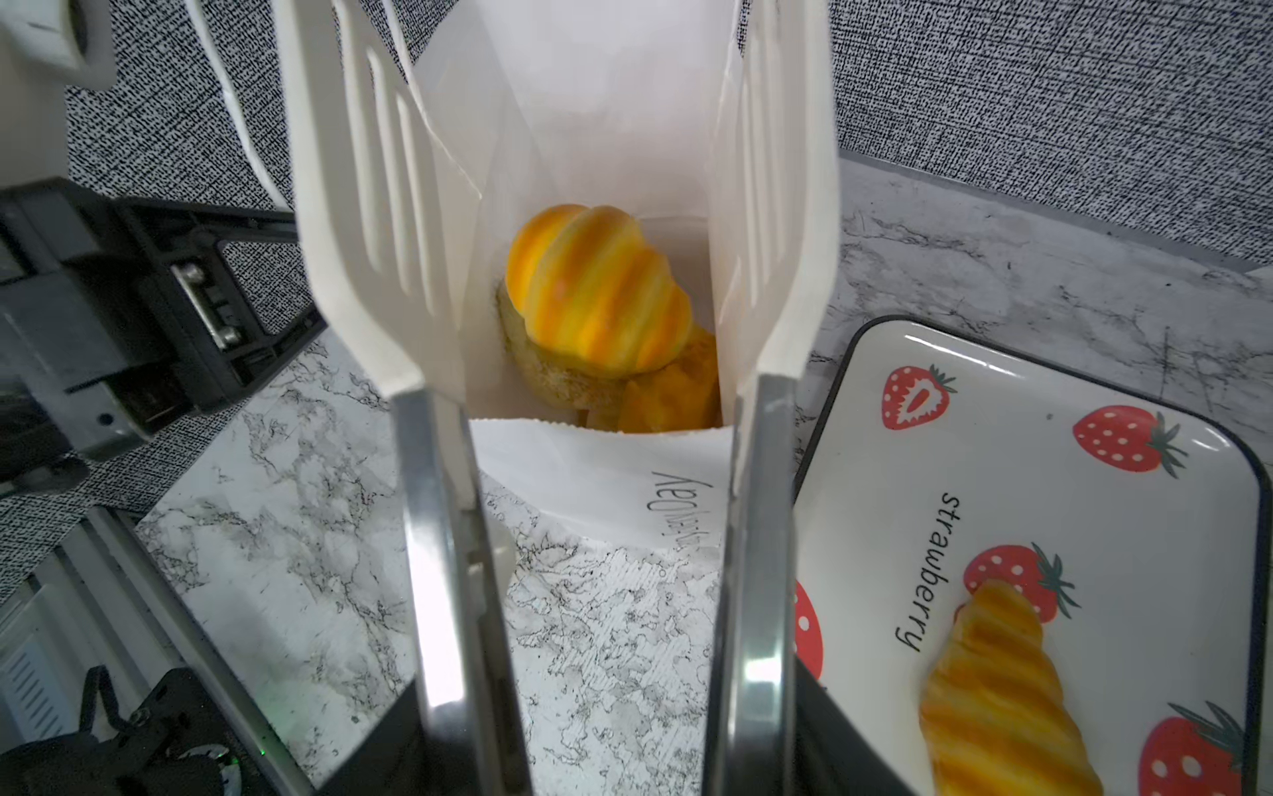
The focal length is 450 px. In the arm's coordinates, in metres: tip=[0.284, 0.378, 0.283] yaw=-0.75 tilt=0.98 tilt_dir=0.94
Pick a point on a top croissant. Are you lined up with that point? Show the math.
Top croissant: at (599, 289)
Going straight down, the gripper lands at: (675, 642)
Error right in the picture: about -0.011 m
Error up in the picture: about 0.116 m
Picture right, in the arm's axes = (cos(yaw), sin(yaw)) = (cos(-0.75), sin(-0.75)) = (0.732, -0.682)
Picture up, in the arm's axes = (-sin(yaw), cos(yaw)) = (0.682, 0.732)
Move = error right * picture right + error up * picture up = -0.011 * (0.732, -0.682) + 0.116 * (0.682, 0.732) = (0.071, 0.092) m
Goal = tip + move = (0.284, 0.378) + (0.071, 0.092) = (0.355, 0.470) m
Distance to move = sqrt(0.071^2 + 0.092^2) = 0.116 m
Lined up (within 0.02 m)? 0.116 >= 0.02, so no
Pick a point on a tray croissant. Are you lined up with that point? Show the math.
Tray croissant: at (998, 688)
Going straight down, the gripper lands at: (675, 642)
Error right in the picture: about 0.184 m
Error up in the picture: about -0.023 m
Picture right, in the arm's axes = (cos(yaw), sin(yaw)) = (cos(-0.75), sin(-0.75)) = (0.732, -0.682)
Picture up, in the arm's axes = (-sin(yaw), cos(yaw)) = (0.682, 0.732)
Move = error right * picture right + error up * picture up = 0.184 * (0.732, -0.682) + (-0.023) * (0.682, 0.732) = (0.119, -0.142) m
Goal = tip + move = (0.284, 0.378) + (0.119, -0.142) = (0.403, 0.236) m
Distance to move = sqrt(0.119^2 + (-0.142)^2) = 0.185 m
Lined up (within 0.02 m)? 0.185 >= 0.02, so no
